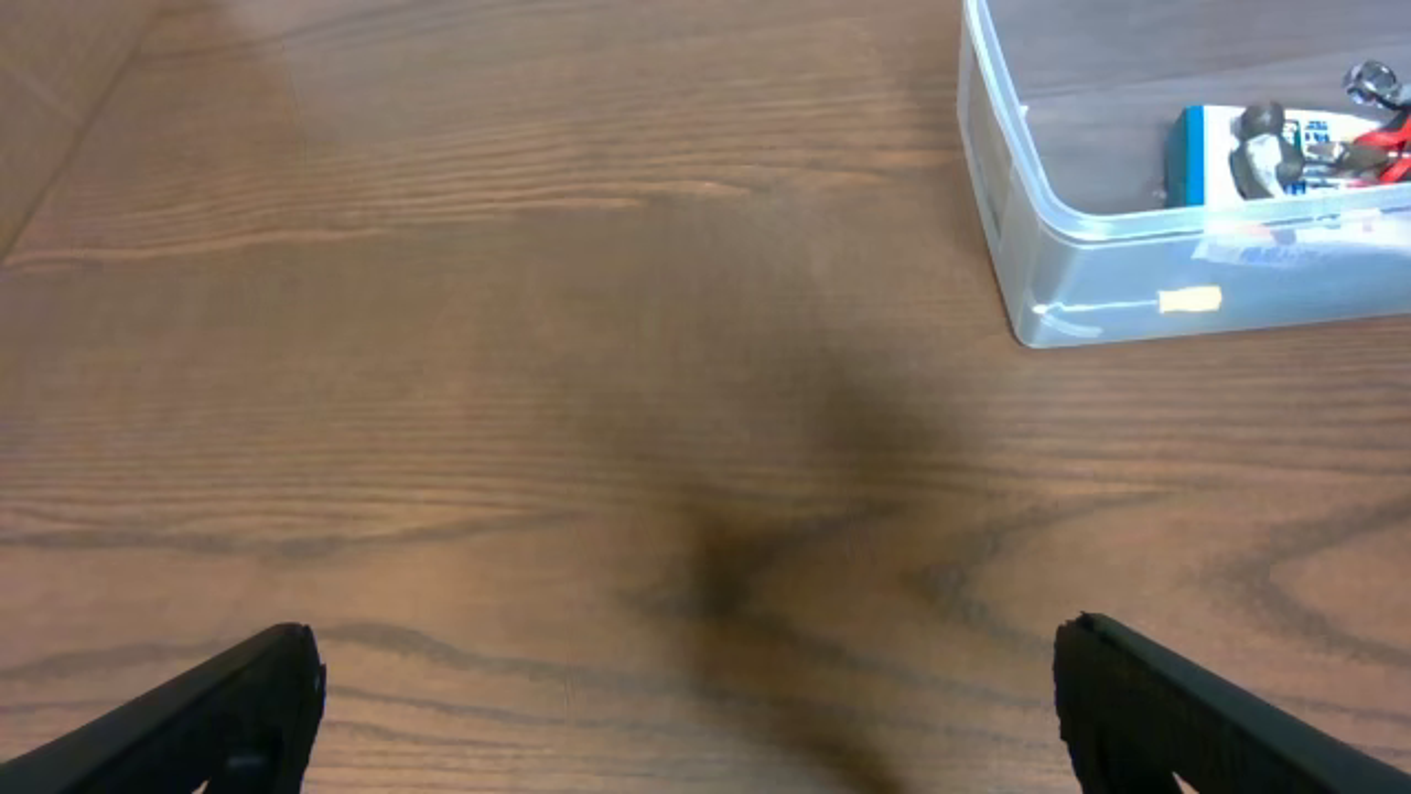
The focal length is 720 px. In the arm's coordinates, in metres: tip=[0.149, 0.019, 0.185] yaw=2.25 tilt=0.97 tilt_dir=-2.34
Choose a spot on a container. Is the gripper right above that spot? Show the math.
Container: at (1085, 69)
Where the gripper would land: (794, 738)
Error right in the picture ≈ 0.172 m
Error up in the picture ≈ 0.323 m
Picture right, in the arm's axes = (cos(yaw), sin(yaw)) = (cos(2.25), sin(2.25)) = (-0.628, 0.778)
Picture up, in the arm's axes = (-sin(yaw), cos(yaw)) = (-0.778, -0.628)
Move = error right * picture right + error up * picture up = 0.172 * (-0.628, 0.778) + 0.323 * (-0.778, -0.628) = (-0.359, -0.069) m
New position = tip + move = (0.149, 0.019) + (-0.359, -0.069) = (-0.210, -0.050) m
Distance to move = sqrt((-0.359)^2 + (-0.069)^2) = 0.366 m
Lined up (within 0.02 m)? 0.366 >= 0.02, so no
